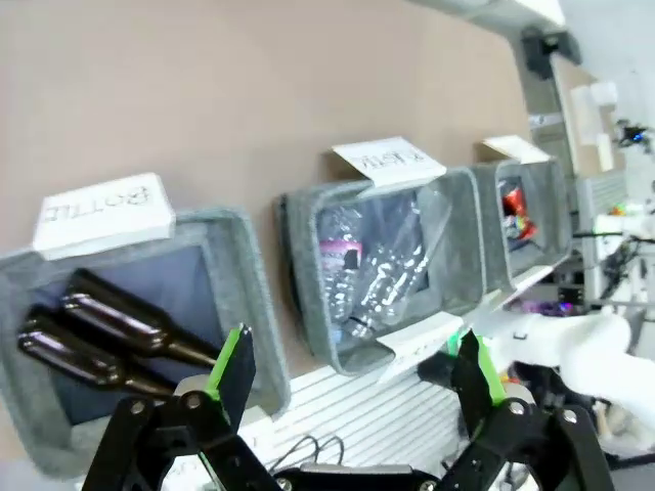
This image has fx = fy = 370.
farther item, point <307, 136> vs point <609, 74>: point <609, 74>
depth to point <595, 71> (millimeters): 2348
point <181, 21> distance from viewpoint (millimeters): 389
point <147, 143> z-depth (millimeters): 379
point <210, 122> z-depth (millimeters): 417
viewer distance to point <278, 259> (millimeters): 468
